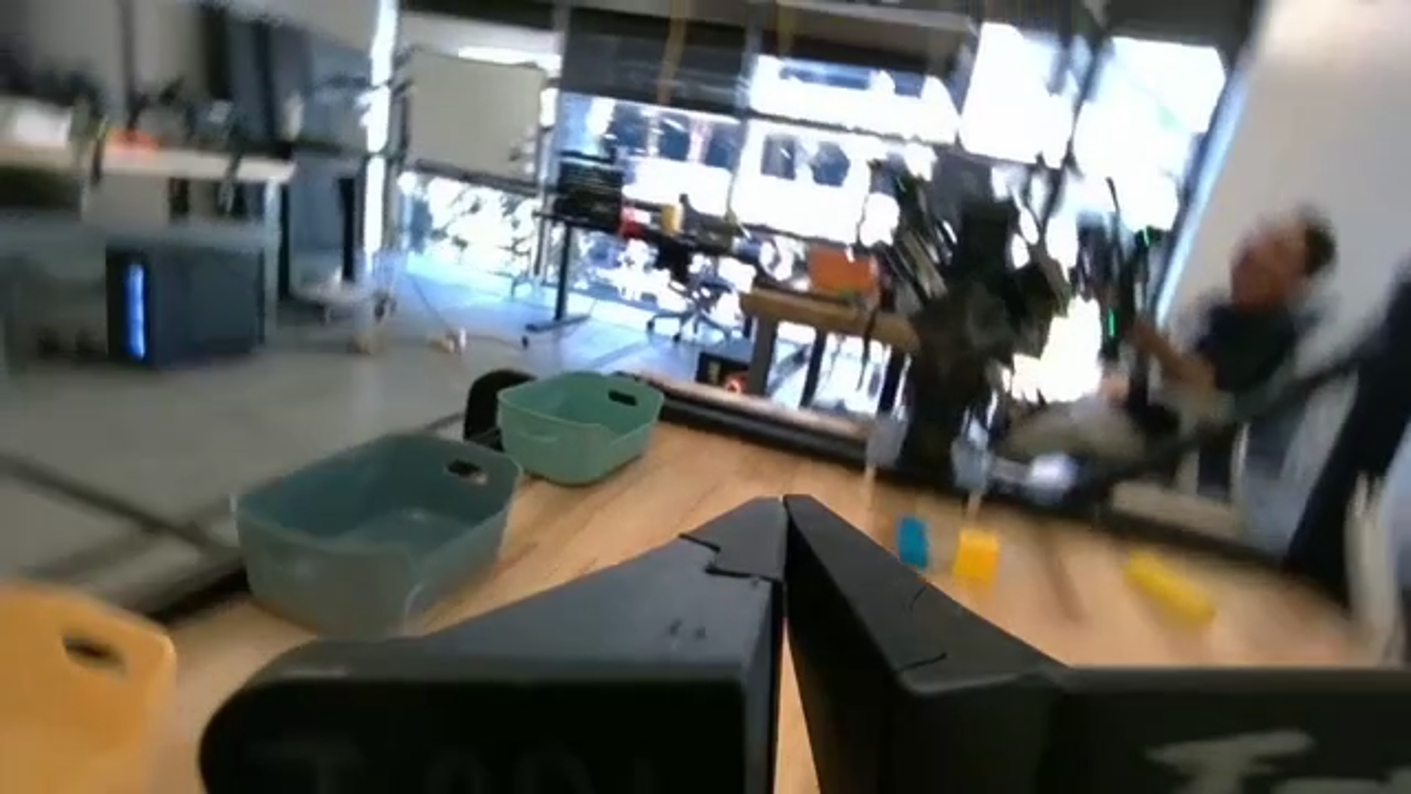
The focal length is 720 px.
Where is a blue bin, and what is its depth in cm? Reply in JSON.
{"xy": [369, 530], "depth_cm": 46.4}
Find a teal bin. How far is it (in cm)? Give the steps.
Position in the image: (589, 440)
Opposite edges: (501, 428), (651, 428)
Apparent span = 651 - 501 = 150 px
Actual span ≈ 13.4 cm
Distance from the camera = focal length * actual span / apparent span = 720 * 13.4 / 150 = 64.3 cm
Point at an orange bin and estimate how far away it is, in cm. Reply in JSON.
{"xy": [84, 653], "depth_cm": 27.1}
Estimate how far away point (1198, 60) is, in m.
3.589
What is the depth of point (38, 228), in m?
2.670
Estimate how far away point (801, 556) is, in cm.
8.6
